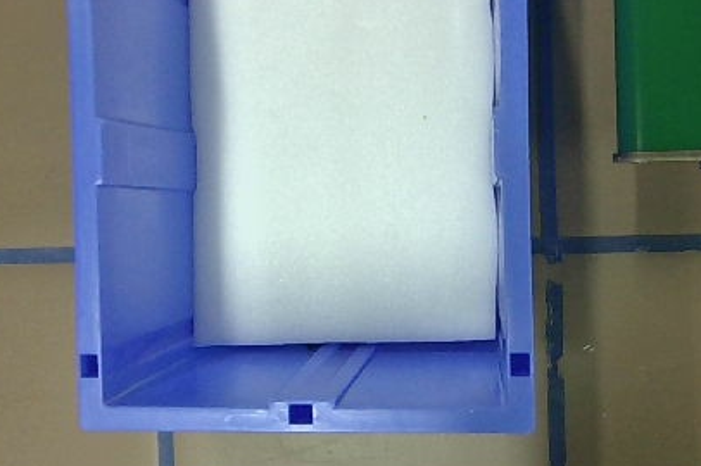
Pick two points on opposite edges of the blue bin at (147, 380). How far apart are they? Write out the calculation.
Actual size: about 19.8 cm
Opposite edges: (72, 120), (526, 112)
Size in pixels = sqrt((526 - 72)^2 + (120 - 112)^2) = 454 px
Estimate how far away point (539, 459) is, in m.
0.472
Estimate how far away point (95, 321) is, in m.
0.351
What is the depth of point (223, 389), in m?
0.376
